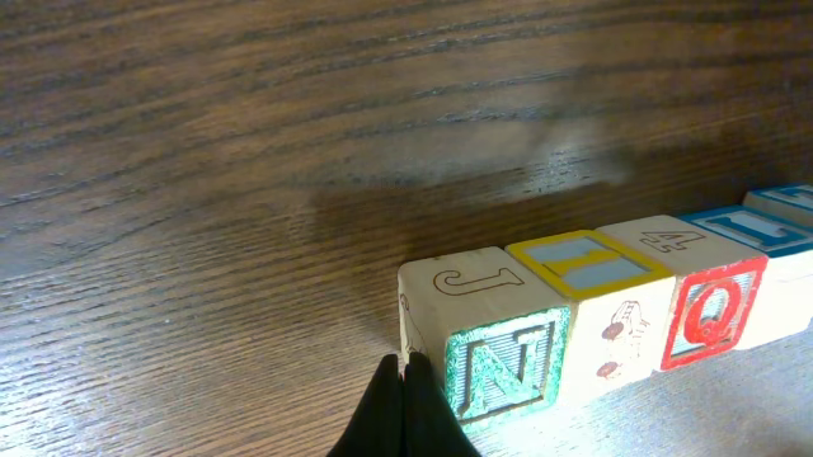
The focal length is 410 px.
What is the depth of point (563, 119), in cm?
10.6
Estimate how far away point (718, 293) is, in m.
0.103
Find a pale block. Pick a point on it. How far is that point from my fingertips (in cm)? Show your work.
Where the fingertips would meet: pixel (402, 375), depth ~ 9.5 cm
Pale block: pixel (616, 284), depth ~ 9.5 cm
Ahead = object depth - fingertip depth = 9.5 - 9.5 = 0.0 cm
Right of the fingertips ~ 4.9 cm
Down from the fingertips ~ -2.1 cm
Straight-line distance = sqrt(ahead**2 + right**2 + down**2) = sqrt(0.0**2 + 4.9**2 + (-2.1)**2) = 5.3 cm
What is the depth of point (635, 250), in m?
0.109
